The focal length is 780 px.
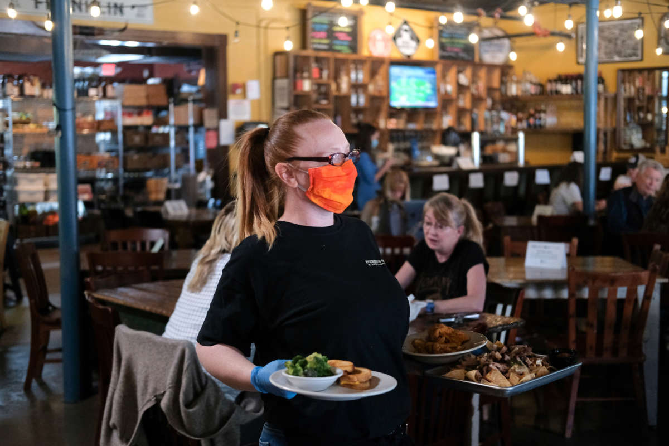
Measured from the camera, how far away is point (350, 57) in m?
10.6

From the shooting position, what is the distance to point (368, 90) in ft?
35.7

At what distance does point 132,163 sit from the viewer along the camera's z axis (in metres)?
10.3

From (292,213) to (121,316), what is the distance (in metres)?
2.60

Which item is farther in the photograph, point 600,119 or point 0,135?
point 600,119

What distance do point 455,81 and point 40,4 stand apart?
623cm

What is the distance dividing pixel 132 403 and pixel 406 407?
1324 millimetres

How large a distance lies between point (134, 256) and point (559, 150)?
996 cm

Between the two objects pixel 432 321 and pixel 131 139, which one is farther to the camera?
pixel 131 139

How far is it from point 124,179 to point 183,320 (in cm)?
754

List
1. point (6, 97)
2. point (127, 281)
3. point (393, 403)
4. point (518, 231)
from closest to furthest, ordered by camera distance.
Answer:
point (393, 403), point (127, 281), point (518, 231), point (6, 97)

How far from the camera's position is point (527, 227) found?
20.8 feet

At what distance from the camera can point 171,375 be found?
8.41ft

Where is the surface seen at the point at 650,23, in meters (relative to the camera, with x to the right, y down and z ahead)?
(4.64, -2.93, 11.42)

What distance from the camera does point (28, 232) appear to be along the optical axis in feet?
31.0

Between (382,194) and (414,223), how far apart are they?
13.9 inches

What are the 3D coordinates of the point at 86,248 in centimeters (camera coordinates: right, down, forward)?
(-293, 30, 923)

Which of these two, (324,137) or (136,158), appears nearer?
(324,137)

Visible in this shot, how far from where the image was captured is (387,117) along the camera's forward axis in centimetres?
1120

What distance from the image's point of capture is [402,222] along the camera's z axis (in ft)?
19.7

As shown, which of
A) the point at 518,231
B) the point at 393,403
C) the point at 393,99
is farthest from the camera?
the point at 393,99

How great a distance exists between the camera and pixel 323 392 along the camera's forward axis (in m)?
1.50

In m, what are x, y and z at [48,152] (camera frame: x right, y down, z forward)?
(-3.48, -0.86, 9.47)
